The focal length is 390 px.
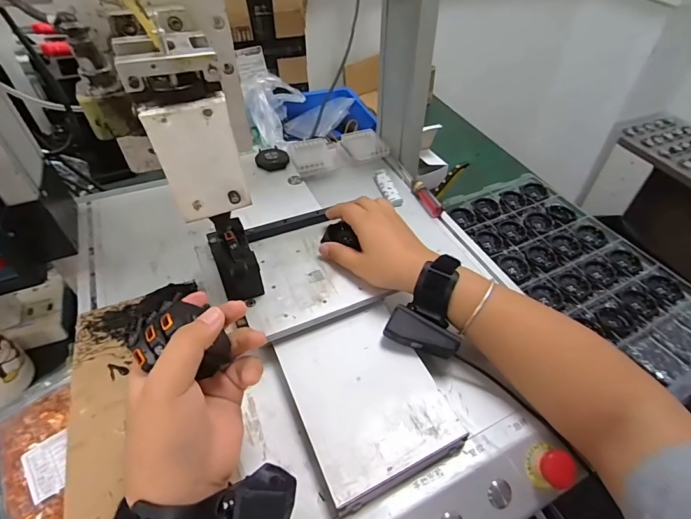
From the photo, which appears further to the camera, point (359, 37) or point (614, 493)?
point (359, 37)

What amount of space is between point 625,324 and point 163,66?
0.59 m

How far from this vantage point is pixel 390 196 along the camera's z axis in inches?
22.32

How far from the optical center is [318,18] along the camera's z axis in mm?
1029

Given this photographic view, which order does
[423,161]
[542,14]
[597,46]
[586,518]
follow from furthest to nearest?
[542,14]
[597,46]
[423,161]
[586,518]

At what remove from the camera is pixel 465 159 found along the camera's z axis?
949 mm

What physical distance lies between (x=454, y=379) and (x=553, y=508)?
195 millimetres

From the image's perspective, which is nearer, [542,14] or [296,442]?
[296,442]

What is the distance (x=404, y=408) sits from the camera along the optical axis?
0.34 m

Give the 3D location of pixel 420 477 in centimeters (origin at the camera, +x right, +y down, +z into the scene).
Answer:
(6.3, 17.8, 31.9)

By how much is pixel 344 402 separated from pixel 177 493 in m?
0.15

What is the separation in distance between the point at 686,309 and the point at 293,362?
551 mm

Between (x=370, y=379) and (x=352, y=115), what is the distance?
2.452 feet

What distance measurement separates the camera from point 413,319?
37.0 centimetres

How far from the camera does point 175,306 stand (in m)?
0.28

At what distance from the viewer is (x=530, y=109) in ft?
4.61

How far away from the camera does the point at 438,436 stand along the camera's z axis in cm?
32.2

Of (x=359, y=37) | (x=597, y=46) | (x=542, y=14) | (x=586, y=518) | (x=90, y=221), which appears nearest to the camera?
(x=586, y=518)

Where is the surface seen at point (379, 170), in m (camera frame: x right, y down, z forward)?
(0.055, -0.139, 0.612)

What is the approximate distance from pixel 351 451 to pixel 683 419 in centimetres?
26.1

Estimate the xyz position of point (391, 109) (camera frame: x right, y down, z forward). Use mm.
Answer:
(74, -235, 613)

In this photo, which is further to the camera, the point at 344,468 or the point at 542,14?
the point at 542,14

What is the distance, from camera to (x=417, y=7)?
482 millimetres
